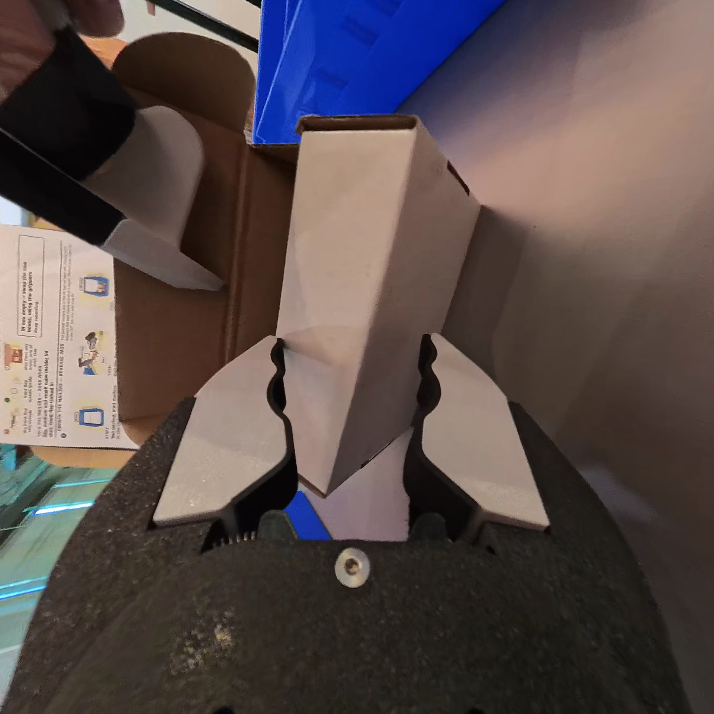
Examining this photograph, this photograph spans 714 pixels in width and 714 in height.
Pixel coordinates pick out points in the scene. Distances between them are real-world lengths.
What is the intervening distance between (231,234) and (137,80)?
2.43 inches

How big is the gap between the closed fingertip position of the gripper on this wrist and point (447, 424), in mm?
72

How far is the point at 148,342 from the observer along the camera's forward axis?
151 mm

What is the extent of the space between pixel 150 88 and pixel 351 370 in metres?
0.136

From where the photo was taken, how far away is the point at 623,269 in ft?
0.383

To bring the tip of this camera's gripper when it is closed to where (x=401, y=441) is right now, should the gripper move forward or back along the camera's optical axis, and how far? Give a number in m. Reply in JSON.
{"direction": "forward", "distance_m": 0.090}

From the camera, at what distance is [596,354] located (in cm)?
12.3

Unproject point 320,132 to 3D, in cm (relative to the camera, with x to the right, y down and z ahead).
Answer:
(-1.3, -8.1, 10.8)

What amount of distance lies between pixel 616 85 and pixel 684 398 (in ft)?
0.414

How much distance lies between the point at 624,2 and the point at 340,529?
40.3cm

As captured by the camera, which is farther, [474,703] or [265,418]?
[265,418]

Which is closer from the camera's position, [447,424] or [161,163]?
[447,424]

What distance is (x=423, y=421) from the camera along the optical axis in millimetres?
82

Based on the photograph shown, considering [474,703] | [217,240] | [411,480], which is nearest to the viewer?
[474,703]

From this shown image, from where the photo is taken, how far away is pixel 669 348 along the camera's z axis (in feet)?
0.342

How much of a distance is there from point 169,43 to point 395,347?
0.141m

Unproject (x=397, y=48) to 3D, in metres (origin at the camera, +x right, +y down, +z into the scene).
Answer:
(0.027, -0.207, 0.201)

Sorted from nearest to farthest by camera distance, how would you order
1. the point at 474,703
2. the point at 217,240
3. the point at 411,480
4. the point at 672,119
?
the point at 474,703 → the point at 411,480 → the point at 672,119 → the point at 217,240

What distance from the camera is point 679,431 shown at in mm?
101

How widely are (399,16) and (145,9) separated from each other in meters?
5.238

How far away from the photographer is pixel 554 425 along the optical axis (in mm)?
136

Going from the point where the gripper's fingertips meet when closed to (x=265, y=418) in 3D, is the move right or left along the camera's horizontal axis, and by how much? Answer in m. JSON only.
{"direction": "left", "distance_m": 0.024}

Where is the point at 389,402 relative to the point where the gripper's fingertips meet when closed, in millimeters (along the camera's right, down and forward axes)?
(18, 33, 14)

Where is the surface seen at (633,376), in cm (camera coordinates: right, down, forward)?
(10.4, 0.7, 11.3)

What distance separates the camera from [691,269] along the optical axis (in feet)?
0.330

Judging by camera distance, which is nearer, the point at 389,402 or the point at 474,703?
the point at 474,703

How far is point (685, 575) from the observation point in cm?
9.8
